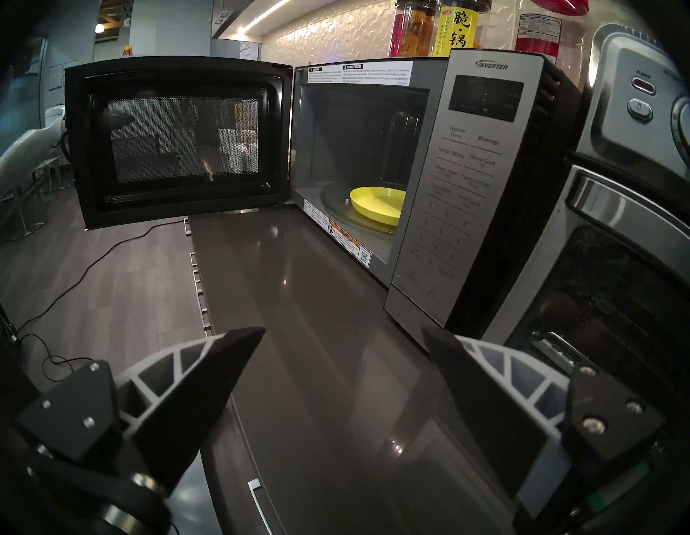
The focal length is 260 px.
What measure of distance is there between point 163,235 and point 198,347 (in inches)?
97.37

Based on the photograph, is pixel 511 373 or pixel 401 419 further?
pixel 401 419

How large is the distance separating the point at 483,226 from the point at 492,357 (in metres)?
0.16

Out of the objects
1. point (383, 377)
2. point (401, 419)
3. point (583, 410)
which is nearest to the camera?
point (583, 410)

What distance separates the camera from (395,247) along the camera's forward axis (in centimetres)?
35.8

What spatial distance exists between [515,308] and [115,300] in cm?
193.3

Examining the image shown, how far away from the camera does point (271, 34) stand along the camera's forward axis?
56.46 inches

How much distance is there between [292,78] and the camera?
0.49 metres

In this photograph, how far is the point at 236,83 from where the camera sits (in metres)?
0.45

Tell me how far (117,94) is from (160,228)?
217.3 cm

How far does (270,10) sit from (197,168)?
1.05 m

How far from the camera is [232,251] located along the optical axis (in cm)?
44.4

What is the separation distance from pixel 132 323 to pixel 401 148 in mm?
1561

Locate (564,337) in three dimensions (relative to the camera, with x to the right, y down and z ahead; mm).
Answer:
(174, 59, 178)

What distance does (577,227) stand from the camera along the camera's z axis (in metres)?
0.15

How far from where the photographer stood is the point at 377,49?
0.77 meters

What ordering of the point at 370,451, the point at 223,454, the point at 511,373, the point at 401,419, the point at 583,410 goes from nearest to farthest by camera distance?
the point at 583,410, the point at 511,373, the point at 370,451, the point at 401,419, the point at 223,454

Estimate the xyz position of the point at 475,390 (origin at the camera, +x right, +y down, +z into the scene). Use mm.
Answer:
(40, 39, 73)

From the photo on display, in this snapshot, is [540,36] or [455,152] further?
[540,36]

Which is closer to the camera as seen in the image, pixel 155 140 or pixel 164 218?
pixel 155 140

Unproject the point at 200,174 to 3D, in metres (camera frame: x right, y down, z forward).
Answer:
(-0.289, -0.178, 0.512)

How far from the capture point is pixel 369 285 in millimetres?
410

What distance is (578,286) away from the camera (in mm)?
161
